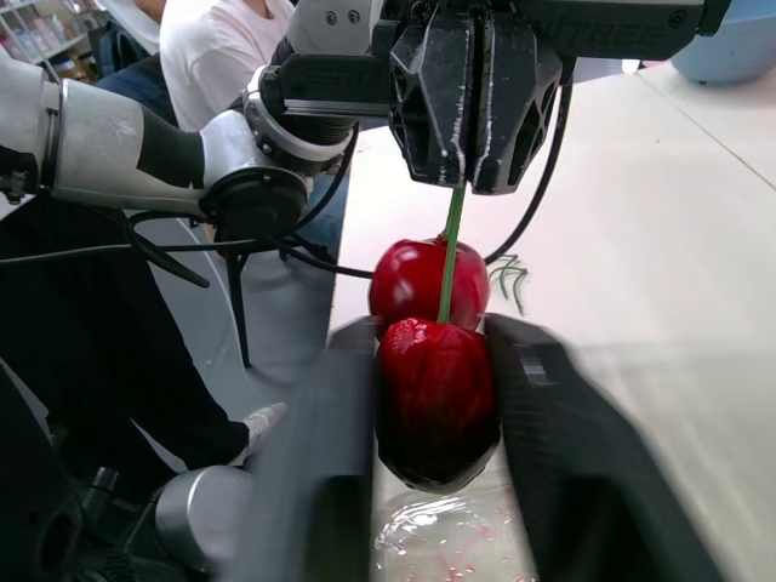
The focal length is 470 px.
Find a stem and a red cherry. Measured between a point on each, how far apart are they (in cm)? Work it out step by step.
Stem: at (449, 287), depth ≈ 10.1 cm
Red cherry: at (438, 431), depth ≈ 8.1 cm
Difference across the image ≈ 2.5 cm
Depth difference = 10.1 - 8.1 = 2.0 cm
Distance = √(difference across the image² + depth difference²) = √(2.5² + 2.0²) = 3.2 cm
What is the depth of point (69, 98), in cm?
25.0
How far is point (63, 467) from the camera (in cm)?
25.7
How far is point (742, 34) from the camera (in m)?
0.490
